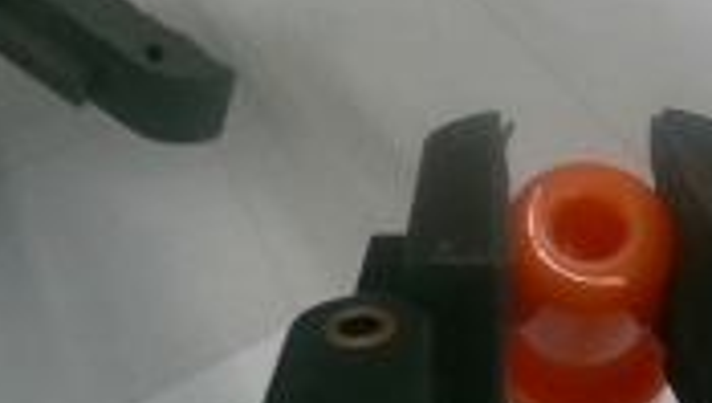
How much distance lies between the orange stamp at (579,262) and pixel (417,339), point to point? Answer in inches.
~1.1 in
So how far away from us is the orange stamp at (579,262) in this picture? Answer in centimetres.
~8.9 cm
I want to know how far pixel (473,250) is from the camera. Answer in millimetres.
~76 mm
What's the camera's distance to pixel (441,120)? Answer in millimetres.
~245 mm
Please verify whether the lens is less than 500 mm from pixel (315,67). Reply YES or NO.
YES
